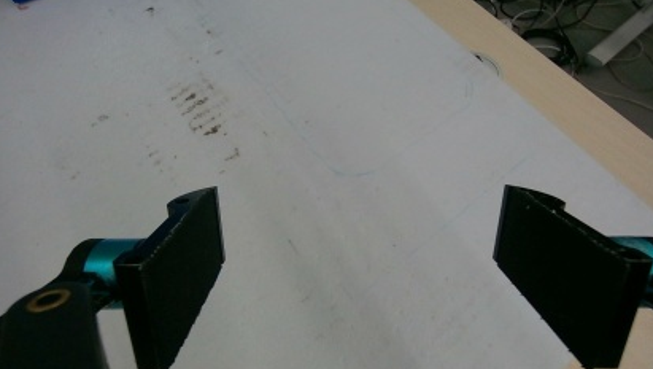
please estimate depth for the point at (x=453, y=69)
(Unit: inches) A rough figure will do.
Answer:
Roughly 14 in.
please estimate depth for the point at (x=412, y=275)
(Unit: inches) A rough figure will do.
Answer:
Roughly 10 in.
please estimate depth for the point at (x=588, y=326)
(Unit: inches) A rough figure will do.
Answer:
Roughly 3 in.
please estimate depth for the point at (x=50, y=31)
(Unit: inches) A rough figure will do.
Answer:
Roughly 14 in.
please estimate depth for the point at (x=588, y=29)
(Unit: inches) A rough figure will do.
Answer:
Roughly 50 in.
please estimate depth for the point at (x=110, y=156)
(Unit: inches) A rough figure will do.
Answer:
Roughly 11 in.
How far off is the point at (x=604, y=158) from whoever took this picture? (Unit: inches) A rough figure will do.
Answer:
Roughly 13 in.
